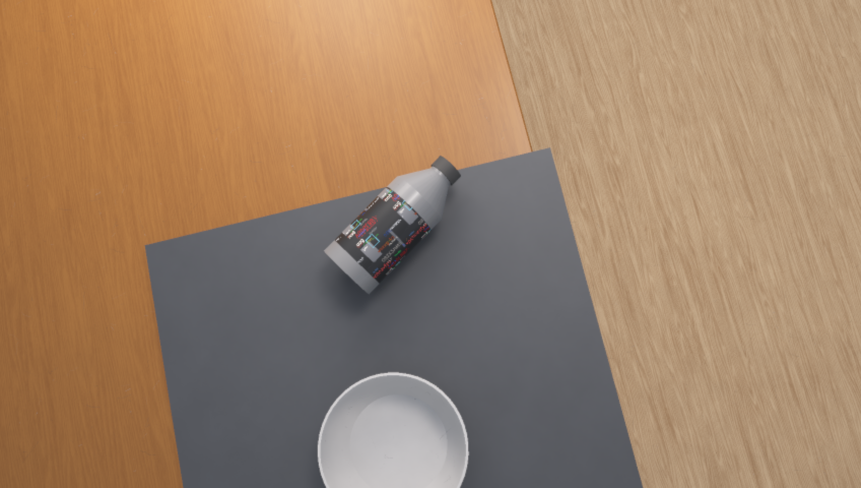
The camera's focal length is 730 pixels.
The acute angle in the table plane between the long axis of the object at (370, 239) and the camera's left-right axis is 46 degrees.
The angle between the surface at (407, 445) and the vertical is 90 degrees.
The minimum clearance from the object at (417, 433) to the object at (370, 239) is 8 cm.
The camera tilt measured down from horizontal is 79 degrees.
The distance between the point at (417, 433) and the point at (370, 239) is 20 cm.
